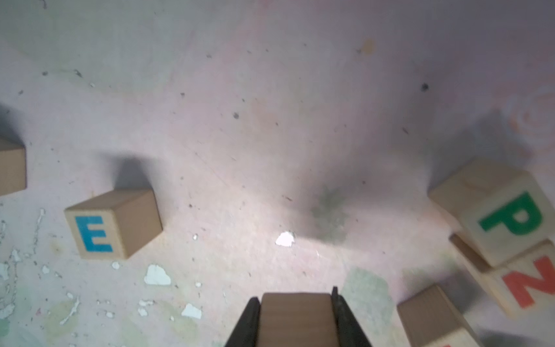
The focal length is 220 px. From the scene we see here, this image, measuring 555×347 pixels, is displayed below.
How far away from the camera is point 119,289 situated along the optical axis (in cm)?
16.9

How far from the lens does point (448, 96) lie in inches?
3.91

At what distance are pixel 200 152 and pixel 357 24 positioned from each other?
0.101 meters

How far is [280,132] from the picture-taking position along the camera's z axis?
0.387 feet

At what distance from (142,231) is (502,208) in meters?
0.178

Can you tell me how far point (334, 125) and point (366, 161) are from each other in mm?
25

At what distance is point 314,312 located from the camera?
3.16 inches

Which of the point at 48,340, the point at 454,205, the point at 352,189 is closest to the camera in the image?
the point at 454,205

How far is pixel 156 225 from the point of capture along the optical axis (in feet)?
0.470

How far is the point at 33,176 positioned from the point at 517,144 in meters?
0.283

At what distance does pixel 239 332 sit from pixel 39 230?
0.607ft

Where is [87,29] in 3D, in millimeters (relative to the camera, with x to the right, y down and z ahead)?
(-100, -70, 123)

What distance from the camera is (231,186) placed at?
131 millimetres

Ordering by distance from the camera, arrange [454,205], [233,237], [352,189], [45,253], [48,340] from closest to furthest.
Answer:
[454,205]
[352,189]
[233,237]
[45,253]
[48,340]

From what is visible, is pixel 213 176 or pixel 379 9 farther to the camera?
pixel 213 176

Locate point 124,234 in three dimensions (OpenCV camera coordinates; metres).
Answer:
(-0.082, 0.031, 0.123)

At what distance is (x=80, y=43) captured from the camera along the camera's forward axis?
0.125m

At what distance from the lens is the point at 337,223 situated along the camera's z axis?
0.125 m

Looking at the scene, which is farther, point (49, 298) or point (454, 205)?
point (49, 298)

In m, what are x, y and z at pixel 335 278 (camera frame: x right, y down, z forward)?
(0.037, 0.062, 0.135)

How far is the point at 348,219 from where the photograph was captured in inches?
4.85

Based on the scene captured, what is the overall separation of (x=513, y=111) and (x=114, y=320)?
0.287 metres

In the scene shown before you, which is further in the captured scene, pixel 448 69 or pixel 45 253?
pixel 45 253
